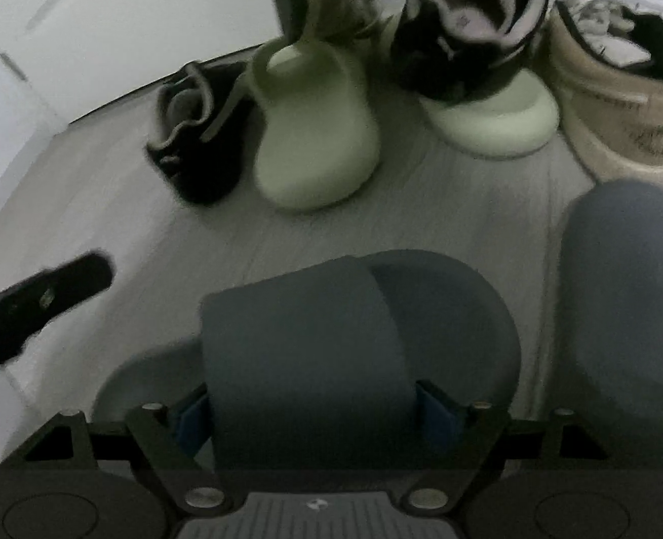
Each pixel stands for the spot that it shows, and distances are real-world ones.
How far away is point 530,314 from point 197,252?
0.782ft

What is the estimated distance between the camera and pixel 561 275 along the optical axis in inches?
6.93

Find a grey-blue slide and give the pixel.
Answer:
(317, 331)

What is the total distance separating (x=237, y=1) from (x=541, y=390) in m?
0.539

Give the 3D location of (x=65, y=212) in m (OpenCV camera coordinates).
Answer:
(-0.396, -0.094, 0.461)

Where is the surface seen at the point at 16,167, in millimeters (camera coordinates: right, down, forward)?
(-834, -296, 724)

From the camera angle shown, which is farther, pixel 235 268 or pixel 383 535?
pixel 235 268

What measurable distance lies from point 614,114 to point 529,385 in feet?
0.528

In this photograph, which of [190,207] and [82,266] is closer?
[82,266]

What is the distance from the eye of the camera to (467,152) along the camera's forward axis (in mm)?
247

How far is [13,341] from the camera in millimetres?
90

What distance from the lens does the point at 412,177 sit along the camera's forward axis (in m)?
0.250

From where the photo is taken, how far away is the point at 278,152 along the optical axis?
26.9 centimetres

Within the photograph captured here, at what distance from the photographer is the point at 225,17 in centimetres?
43.3

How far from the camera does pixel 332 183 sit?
0.796 ft

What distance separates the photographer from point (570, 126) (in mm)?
213

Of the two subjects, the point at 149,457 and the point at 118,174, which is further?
the point at 118,174

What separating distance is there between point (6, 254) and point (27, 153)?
426 millimetres
